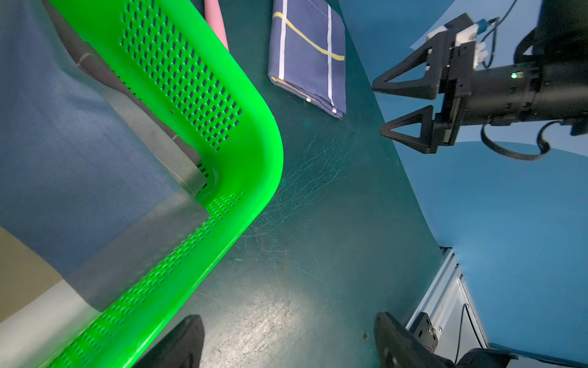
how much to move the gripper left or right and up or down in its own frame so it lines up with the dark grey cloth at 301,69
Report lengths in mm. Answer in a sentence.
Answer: Move the gripper 16 millimeters to the right and 98 millimeters up.
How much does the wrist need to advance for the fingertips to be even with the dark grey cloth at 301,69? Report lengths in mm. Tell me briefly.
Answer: 313 millimeters from the fingertips.
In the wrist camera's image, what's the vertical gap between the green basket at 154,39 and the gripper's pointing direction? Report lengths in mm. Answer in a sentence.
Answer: Nudge it 117 millimeters up.
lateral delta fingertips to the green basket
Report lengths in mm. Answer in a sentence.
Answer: I'd say 122 millimeters to the left.
